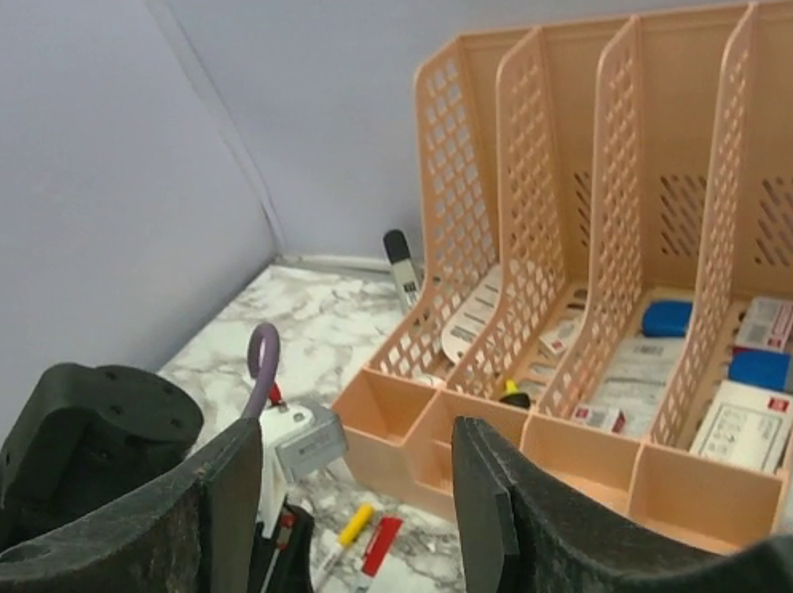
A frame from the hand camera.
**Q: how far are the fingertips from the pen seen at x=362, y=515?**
approx. 401 mm

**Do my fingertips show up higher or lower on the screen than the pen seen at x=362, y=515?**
higher

